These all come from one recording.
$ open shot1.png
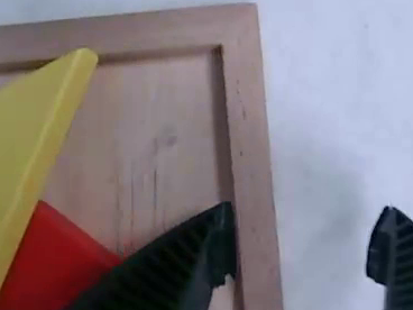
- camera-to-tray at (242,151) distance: 13.4 cm
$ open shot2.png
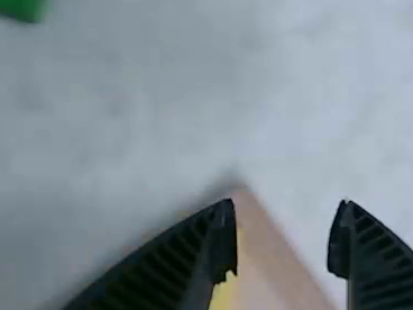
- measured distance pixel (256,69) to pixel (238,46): 1.0 cm
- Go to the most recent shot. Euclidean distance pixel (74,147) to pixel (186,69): 4.8 cm
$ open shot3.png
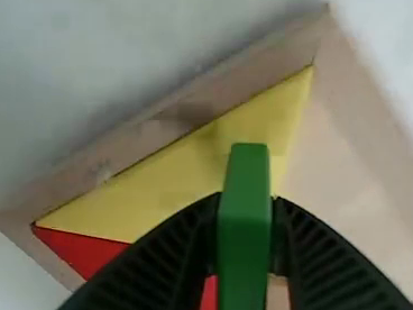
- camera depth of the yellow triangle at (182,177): 14.3 cm
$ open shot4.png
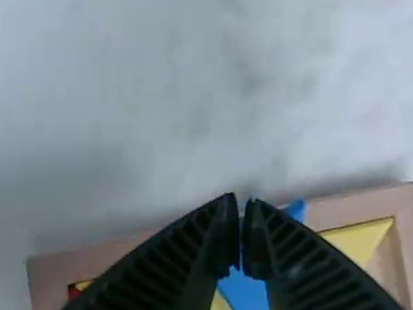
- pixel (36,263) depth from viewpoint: 14.5 cm
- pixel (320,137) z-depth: 16.1 cm
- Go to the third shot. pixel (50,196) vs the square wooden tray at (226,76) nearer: the square wooden tray at (226,76)
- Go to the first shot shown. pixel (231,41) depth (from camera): 13.1 cm
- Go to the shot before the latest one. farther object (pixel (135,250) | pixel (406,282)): pixel (406,282)
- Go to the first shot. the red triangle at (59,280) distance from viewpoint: 13.8 cm
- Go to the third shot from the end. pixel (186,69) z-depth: 18.2 cm
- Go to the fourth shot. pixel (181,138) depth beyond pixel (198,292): 5.0 cm
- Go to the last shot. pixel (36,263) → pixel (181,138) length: 5.3 cm
